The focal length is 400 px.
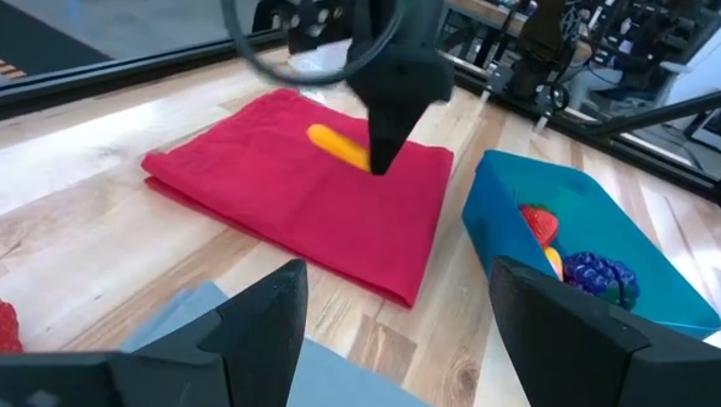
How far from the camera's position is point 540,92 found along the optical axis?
69.0 cm

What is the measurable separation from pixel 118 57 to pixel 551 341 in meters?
2.515

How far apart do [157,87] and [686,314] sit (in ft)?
1.676

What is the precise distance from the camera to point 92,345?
20.6 centimetres

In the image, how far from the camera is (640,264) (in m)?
0.324

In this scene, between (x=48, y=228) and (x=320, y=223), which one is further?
(x=320, y=223)

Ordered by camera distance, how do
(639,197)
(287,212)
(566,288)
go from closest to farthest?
1. (566,288)
2. (287,212)
3. (639,197)

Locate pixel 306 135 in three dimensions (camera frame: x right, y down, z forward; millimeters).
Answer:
(-57, -72, 420)

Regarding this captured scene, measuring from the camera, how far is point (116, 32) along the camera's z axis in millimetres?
2296

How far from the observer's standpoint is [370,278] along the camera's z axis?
29.1 centimetres

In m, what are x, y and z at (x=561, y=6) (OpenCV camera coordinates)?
(0.285, -0.279, 0.558)

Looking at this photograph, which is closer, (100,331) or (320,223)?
(100,331)

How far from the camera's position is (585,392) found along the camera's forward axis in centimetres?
6.7

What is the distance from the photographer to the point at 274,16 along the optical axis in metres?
0.675

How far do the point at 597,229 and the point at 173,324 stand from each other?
36.5 cm

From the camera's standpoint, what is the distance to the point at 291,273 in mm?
93

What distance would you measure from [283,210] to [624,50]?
2.549 metres

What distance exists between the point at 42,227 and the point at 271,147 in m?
0.190

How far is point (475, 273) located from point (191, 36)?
277.7cm

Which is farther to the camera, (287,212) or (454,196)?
(454,196)

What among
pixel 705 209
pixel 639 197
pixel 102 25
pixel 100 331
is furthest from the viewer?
pixel 102 25

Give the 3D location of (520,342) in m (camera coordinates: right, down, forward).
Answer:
(0.036, 0.031, 0.088)

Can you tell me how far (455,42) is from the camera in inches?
104.36
